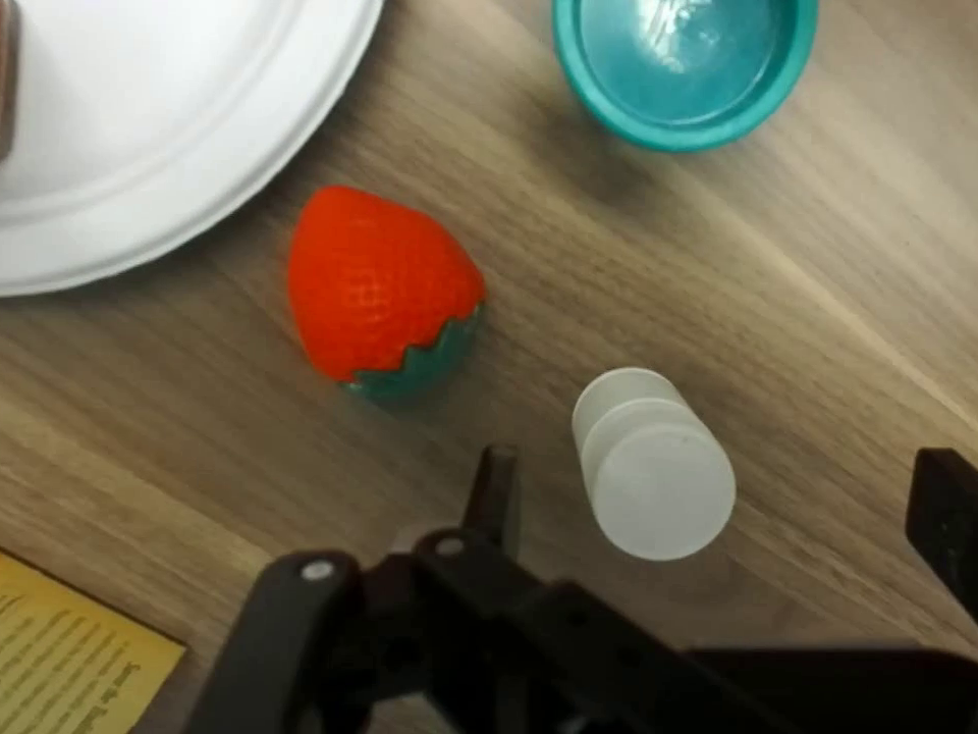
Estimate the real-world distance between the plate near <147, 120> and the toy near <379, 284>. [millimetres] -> 80
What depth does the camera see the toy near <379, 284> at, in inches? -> 6.4
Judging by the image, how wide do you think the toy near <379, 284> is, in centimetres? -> 4.5
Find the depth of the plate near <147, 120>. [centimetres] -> 18.5
